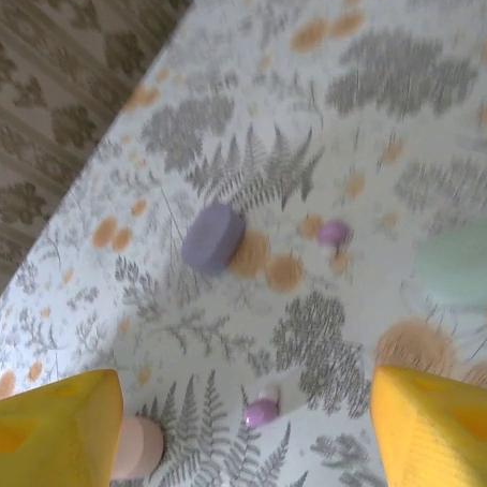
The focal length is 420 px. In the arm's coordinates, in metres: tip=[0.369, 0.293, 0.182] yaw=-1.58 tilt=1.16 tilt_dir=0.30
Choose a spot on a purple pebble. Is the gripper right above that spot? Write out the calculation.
Purple pebble: pixel (261, 412)
Going straight down, the gripper lands at: (435, 461)
Gap right in the picture: about -0.092 m
Gap up in the picture: about 0.033 m
Picture right, in the arm's axes = (cos(yaw), sin(yaw)) = (cos(-1.58), sin(-1.58)) = (-0.009, -1.000)
Picture up, in the arm's axes = (-sin(yaw), cos(yaw)) = (1.000, -0.009)
Move = gap right * picture right + gap up * picture up = -0.092 * (-0.009, -1.000) + 0.033 * (1.000, -0.009) = (0.034, 0.092) m
Target = tip + move = (0.369, 0.293) + (0.034, 0.092) = (0.403, 0.385) m
Distance to move = sqrt(0.034^2 + 0.092^2) = 0.098 m
Lined up (within 0.02 m)? 0.098 >= 0.02, so no
